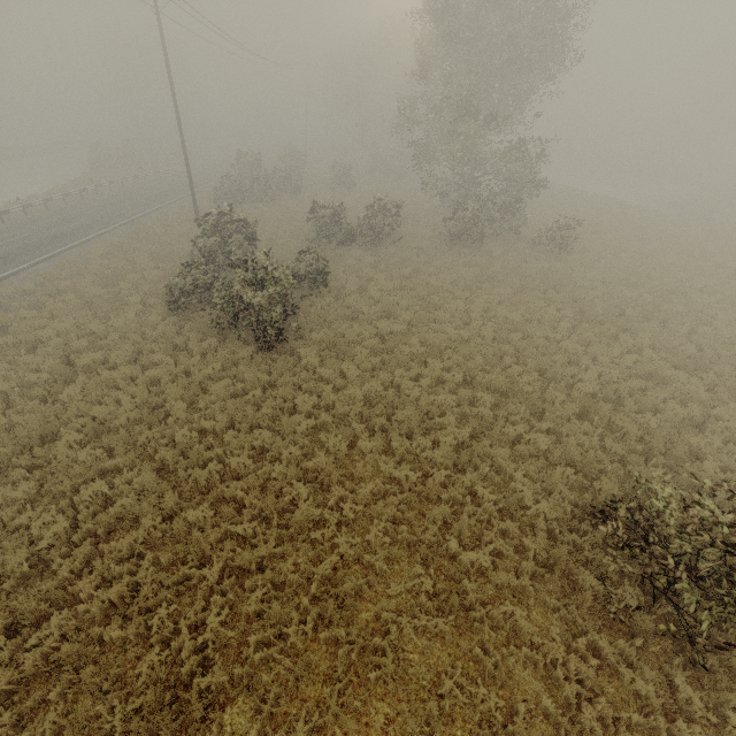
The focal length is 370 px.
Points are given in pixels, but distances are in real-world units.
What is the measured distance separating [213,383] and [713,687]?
42.7 ft

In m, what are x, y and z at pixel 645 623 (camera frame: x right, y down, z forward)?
(4.71, 4.33, 6.23)

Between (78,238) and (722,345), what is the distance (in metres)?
33.3

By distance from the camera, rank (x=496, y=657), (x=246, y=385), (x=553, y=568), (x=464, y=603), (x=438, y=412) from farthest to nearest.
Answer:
(x=246, y=385) → (x=438, y=412) → (x=553, y=568) → (x=464, y=603) → (x=496, y=657)

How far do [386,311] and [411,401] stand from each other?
567cm

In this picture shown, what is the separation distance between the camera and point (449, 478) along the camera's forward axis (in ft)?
29.8

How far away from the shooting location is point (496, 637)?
6508 millimetres

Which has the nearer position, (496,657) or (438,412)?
(496,657)

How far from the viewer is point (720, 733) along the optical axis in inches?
220

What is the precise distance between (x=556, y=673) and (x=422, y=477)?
429 cm

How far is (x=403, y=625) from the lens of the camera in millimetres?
6367

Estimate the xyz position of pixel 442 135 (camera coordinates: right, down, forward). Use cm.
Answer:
(441, -1384, 2188)

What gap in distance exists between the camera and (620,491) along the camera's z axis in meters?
8.52

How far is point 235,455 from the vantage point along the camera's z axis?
9.47 meters

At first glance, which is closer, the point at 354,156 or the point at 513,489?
the point at 513,489

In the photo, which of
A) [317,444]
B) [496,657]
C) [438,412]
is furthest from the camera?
[438,412]

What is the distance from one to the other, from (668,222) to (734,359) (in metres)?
24.5

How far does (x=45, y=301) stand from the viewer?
632 inches

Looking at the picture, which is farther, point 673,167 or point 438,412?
point 673,167

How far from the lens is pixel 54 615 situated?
6.25m

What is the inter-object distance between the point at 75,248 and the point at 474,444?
2513 cm

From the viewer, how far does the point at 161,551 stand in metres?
7.59
